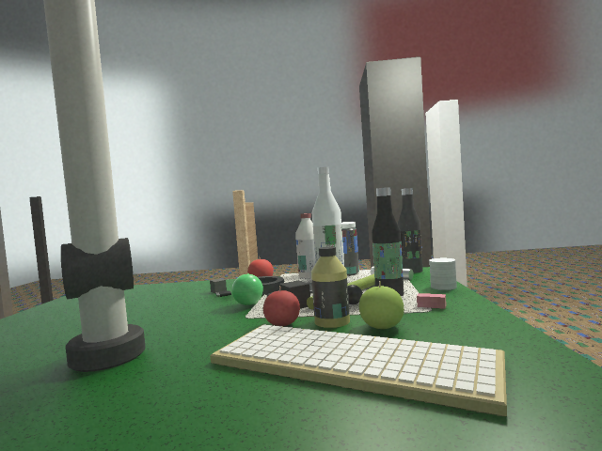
**Question:** For this image, determine the depth of the block at (431, 301). No need to be exact.
**Answer:** about 682 millimeters

**Question:** What distance separates the block at (431, 301) from the bottle at (305, 246)? No need to be exact.
**Answer:** about 432 millimeters

**Question:** Estimate depth: point (91, 203). No need to be exact.
**Answer:** about 517 millimeters

**Question:** How far from point (91, 203) is the ball at (247, 289)? No need to be exact.
**Answer:** about 351 millimeters

**Question:** quick check: the ball at (247, 289) or the bottle at (305, 246) closer to cam?
**Answer:** the ball

**Question:** Say the depth of point (59, 63). No need to be exact.
**Answer:** about 492 millimeters

**Question:** Give me the range from the camera to point (546, 331). No need to be exact.
**Answer:** about 2224 millimeters

